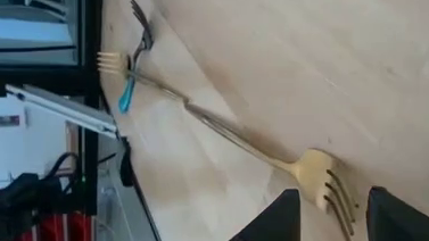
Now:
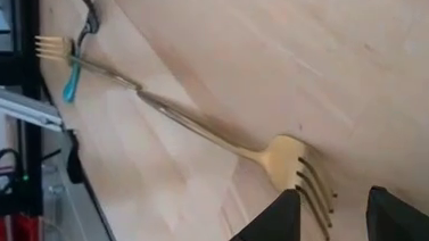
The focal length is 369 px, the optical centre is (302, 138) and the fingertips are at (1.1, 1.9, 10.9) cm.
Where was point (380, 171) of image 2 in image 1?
[399, 184]
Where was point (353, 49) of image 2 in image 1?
[377, 72]
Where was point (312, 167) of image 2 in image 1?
[338, 179]
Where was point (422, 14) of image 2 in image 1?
out of view
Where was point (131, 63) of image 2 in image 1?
[179, 77]
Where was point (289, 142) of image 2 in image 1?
[319, 155]
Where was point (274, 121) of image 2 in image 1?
[306, 135]
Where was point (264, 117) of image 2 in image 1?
[298, 132]
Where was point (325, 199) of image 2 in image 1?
[349, 210]
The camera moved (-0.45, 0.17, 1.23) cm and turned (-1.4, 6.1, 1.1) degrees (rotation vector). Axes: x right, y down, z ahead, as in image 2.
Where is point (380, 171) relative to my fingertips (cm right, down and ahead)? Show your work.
Match in image 1: (399, 184)
Lens distortion: small
With the camera's turn undone = (399, 184) rotated by (1.4, -6.1, -1.1) degrees = (359, 173)
Parallax in x = 359 - 380 = -21 px
Pixels from centre = 359 - 302 = 57 px
Depth = (focal length * move right - pixels from centre * move ahead) / parallax = (369 * (-0.45) - 57 * 1.23) / (-21) = (-166.05 - 70.11) / (-21) = -236.16 / (-21) = 11.2 cm
Right of the camera = (x - centre x) * depth / focal length = (380 - 302) * 11.2 / 369 = 2.4 cm
Down from the camera = (y - centre y) * depth / focal length = (171 - 138) * 11.2 / 369 = 1.0 cm
Offset = (right, down, depth) - fingertips = (2.4, 1.0, 11.2) - (1.1, 1.9, 10.9) = (1.3, -0.9, 0.3) cm
Between the fingers? maybe
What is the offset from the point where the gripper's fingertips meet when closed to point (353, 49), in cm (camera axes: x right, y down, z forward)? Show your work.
Match in image 1: (377, 72)
Lens distortion: small
With the camera's turn undone = (377, 72) rotated by (1.4, -6.1, -1.1) degrees = (336, 63)
Parallax in x = 336 - 353 = -17 px
Pixels from centre = 336 - 302 = 34 px
Depth = (focal length * move right - pixels from centre * move ahead) / parallax = (369 * (-0.45) - 34 * 1.23) / (-17) = (-166.05 - 41.82) / (-17) = -207.87 / (-17) = 12.2 cm
Right of the camera = (x - centre x) * depth / focal length = (353 - 302) * 12.2 / 369 = 1.7 cm
Down from the camera = (y - centre y) * depth / focal length = (49 - 138) * 12.2 / 369 = -2.9 cm
Offset = (right, down, depth) - fingertips = (1.7, -2.9, 12.2) - (1.1, 1.9, 10.9) = (0.6, -4.8, 1.3) cm
Between the fingers? no
